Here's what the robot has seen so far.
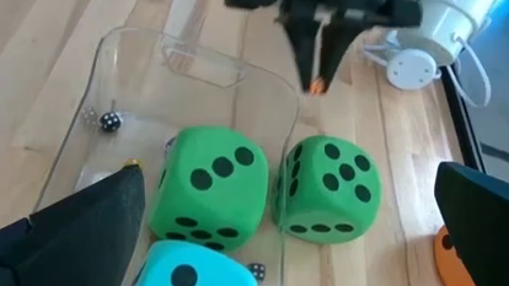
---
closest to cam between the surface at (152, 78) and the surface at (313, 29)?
The surface at (313, 29) is closer.
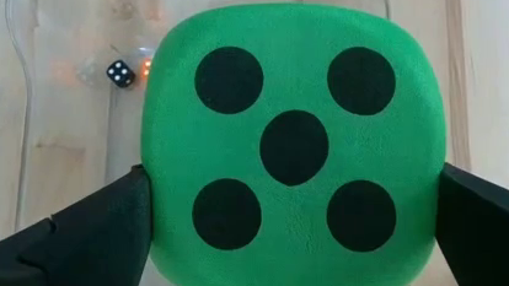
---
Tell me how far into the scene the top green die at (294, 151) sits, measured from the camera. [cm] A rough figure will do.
Around 10 centimetres.
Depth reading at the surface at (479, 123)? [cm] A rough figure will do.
Somewhere near 28 centimetres.
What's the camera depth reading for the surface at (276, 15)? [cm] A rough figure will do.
About 10 centimetres from the camera.
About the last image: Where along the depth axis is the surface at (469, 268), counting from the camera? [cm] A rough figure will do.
9 centimetres, roughly.
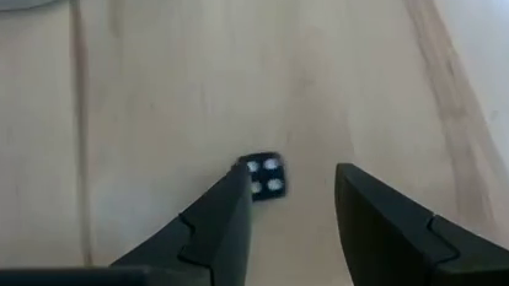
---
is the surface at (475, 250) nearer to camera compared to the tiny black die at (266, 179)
Yes.
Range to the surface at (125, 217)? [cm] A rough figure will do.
I'd estimate 12 centimetres.
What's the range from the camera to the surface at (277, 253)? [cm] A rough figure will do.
It's 12 centimetres away.
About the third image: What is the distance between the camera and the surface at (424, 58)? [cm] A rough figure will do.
14 centimetres from the camera.
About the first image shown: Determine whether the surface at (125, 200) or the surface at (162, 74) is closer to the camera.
That's the surface at (125, 200).
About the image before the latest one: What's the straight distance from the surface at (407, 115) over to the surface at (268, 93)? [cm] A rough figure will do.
roughly 3 centimetres
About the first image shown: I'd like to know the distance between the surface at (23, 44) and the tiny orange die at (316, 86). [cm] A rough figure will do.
Around 29 centimetres.
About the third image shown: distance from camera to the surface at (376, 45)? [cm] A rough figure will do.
Estimated at 14 centimetres.
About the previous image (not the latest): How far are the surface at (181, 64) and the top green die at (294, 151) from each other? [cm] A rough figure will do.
The distance is about 4 centimetres.
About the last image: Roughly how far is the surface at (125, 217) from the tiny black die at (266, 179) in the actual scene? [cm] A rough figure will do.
About 4 centimetres, straight-line.
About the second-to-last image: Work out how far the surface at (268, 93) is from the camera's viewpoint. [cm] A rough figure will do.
Approximately 10 centimetres.
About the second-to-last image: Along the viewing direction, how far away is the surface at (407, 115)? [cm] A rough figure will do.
Somewhere near 10 centimetres.
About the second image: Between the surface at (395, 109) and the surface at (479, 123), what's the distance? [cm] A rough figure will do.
About 22 centimetres apart.
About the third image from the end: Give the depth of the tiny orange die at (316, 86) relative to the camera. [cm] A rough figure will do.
The camera is 39 centimetres from the tiny orange die at (316, 86).
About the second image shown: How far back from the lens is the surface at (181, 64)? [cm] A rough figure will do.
10 centimetres.
